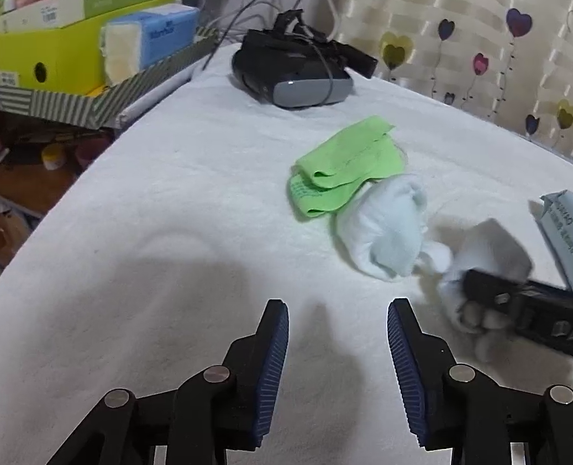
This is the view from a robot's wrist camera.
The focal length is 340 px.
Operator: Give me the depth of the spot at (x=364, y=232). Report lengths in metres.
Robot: Close to 0.196 m.
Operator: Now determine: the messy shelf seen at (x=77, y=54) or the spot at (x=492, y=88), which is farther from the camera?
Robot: Probably the spot at (x=492, y=88).
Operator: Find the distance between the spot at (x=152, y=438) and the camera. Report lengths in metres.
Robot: Around 0.068 m.
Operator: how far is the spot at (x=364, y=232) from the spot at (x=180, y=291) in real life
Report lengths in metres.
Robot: approx 0.112 m
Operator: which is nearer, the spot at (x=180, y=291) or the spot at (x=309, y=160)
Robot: The spot at (x=180, y=291), by the look of it.
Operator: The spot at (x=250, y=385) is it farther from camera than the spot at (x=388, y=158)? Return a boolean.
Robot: False
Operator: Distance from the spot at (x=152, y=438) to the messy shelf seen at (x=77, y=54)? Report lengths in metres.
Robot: 0.394 m or so.
